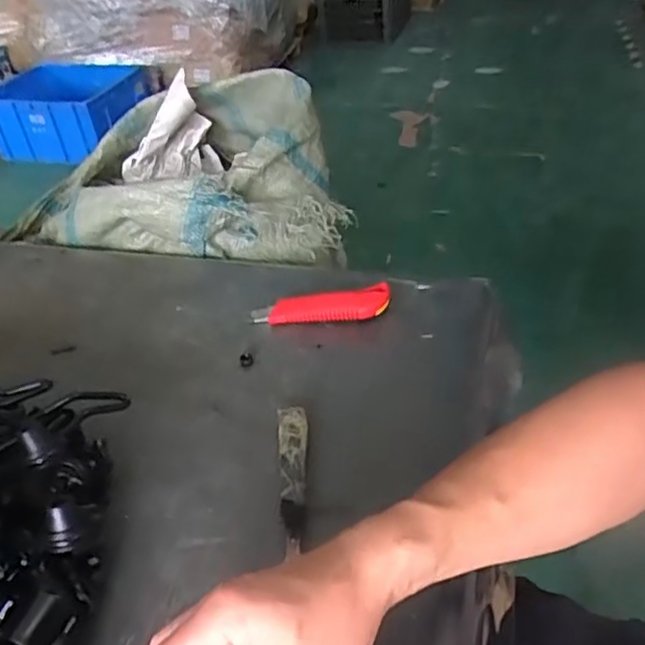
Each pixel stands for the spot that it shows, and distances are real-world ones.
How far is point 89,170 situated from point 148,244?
309 millimetres

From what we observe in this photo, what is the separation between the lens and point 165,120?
1.024m

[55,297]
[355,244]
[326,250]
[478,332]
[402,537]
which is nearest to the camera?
[402,537]

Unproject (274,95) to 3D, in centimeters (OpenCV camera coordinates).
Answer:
(-7.9, -37.1, 102.2)

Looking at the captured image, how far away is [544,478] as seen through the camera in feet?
1.198

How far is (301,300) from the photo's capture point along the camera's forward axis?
69.2 cm

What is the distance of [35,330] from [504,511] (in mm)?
570

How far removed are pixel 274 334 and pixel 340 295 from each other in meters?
0.083

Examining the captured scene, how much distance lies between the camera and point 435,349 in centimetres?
64.0

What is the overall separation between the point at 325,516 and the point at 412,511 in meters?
0.164

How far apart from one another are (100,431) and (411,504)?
311mm

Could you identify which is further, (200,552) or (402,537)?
(200,552)

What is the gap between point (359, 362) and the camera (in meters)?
0.627

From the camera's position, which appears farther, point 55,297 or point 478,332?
point 55,297

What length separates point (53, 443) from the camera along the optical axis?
469mm

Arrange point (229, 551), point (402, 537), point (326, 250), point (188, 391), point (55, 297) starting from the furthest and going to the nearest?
point (326, 250) → point (55, 297) → point (188, 391) → point (229, 551) → point (402, 537)

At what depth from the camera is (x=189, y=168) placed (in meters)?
1.122

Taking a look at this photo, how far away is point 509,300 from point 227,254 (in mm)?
1363

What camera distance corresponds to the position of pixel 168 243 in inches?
32.78

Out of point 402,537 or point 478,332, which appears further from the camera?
point 478,332

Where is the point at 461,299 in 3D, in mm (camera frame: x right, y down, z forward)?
(156, -27, 709)

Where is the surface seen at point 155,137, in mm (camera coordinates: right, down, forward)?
(-281, -312, 1057)

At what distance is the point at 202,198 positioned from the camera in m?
0.780
